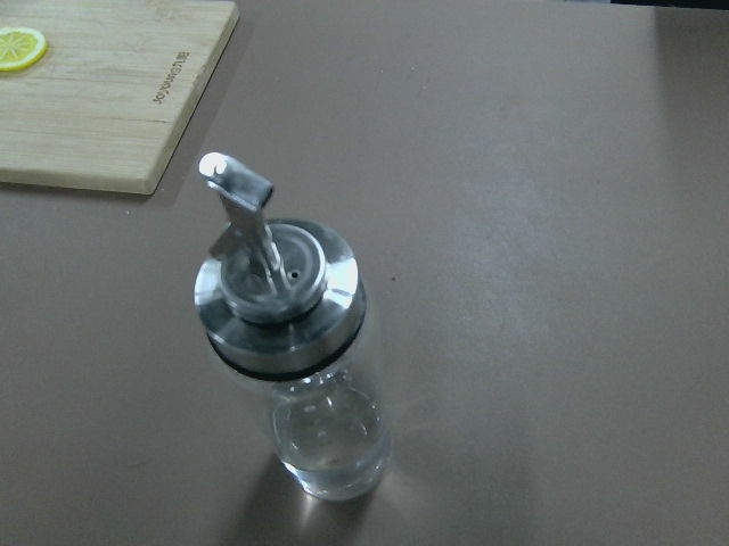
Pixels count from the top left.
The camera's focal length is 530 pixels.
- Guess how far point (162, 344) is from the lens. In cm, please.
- Point (162, 344) sits about 33.6 cm away.
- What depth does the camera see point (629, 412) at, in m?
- The camera is 0.296 m from point (629, 412).
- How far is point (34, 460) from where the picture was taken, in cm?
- It's about 30.0 cm away.
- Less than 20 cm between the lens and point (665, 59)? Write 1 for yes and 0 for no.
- 0
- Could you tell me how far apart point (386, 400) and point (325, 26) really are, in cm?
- I'd say 38.2 cm.
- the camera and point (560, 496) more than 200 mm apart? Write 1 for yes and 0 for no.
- 1
